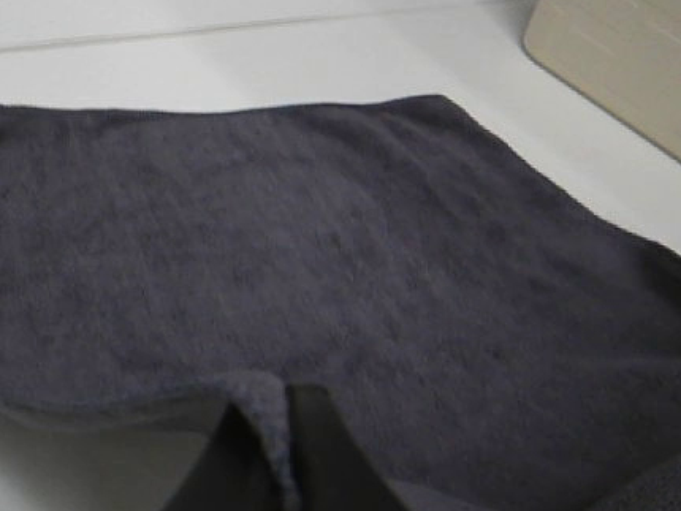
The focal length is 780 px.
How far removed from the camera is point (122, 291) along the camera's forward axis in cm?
29.9

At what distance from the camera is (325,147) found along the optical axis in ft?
1.340

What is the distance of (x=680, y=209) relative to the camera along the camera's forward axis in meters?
0.488

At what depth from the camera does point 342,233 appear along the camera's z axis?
1.208 ft

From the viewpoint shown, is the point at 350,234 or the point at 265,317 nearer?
the point at 265,317

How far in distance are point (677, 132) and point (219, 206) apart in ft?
1.064

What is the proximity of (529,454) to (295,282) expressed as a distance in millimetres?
114

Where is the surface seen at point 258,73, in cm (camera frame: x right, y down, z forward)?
(-4.7, -10.6, 44.9)

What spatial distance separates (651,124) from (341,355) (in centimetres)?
32.4

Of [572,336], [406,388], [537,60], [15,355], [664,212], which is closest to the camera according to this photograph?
[15,355]

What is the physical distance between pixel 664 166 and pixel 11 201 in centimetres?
40.1

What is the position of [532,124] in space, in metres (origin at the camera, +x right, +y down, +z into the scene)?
(0.121, -0.084, 0.508)

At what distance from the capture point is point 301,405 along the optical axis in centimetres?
11.0

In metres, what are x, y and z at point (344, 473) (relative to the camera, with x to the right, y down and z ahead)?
(0.000, 0.025, 0.091)

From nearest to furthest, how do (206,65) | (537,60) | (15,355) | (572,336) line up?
(15,355), (572,336), (206,65), (537,60)

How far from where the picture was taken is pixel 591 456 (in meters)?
0.314

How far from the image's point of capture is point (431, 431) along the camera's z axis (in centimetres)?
30.2

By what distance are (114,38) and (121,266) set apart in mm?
176

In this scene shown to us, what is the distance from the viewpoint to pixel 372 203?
0.390m

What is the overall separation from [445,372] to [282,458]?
0.235m

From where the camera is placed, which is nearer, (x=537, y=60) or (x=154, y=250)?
(x=154, y=250)

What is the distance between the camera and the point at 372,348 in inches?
12.66

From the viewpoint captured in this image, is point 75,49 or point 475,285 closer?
point 475,285
